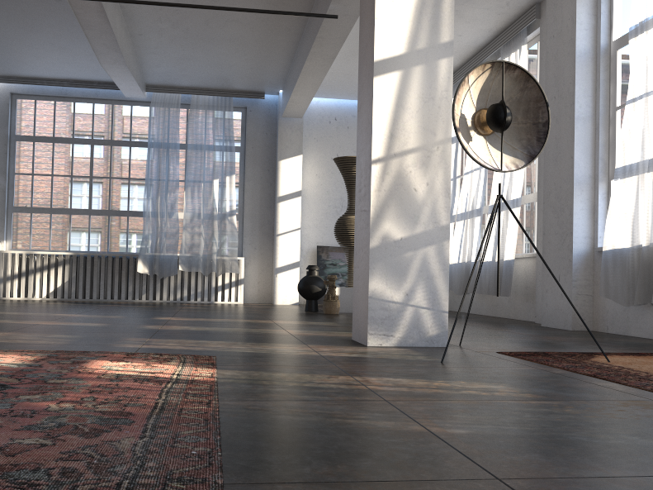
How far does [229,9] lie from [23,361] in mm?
5366

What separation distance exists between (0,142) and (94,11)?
19.3 ft

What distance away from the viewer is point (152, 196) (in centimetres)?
1352

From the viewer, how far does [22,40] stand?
36.4 feet

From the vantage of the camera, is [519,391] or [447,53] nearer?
[519,391]

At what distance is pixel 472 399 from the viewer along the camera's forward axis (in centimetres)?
284

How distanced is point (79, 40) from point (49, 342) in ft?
24.4

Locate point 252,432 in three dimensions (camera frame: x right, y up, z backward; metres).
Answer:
(-0.22, -0.55, -2.12)

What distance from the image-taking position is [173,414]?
92.6 inches

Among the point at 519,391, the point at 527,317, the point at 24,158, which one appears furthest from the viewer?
the point at 24,158

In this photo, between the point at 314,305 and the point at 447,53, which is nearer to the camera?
the point at 447,53

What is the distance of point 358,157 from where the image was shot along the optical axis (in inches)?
223

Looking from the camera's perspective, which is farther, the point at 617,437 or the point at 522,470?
the point at 617,437

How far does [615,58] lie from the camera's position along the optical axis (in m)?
7.58

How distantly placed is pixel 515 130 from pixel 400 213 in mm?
958

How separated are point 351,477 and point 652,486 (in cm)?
68

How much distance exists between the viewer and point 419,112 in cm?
526

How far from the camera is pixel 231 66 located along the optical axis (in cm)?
1217

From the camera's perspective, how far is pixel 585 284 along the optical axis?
762 centimetres

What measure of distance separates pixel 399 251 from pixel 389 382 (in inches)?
79.0

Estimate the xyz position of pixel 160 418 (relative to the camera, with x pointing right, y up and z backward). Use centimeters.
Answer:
(-52, -54, -228)

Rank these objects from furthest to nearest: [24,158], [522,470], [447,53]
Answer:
1. [24,158]
2. [447,53]
3. [522,470]

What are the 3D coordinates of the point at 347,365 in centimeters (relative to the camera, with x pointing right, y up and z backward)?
(11, -64, -389)
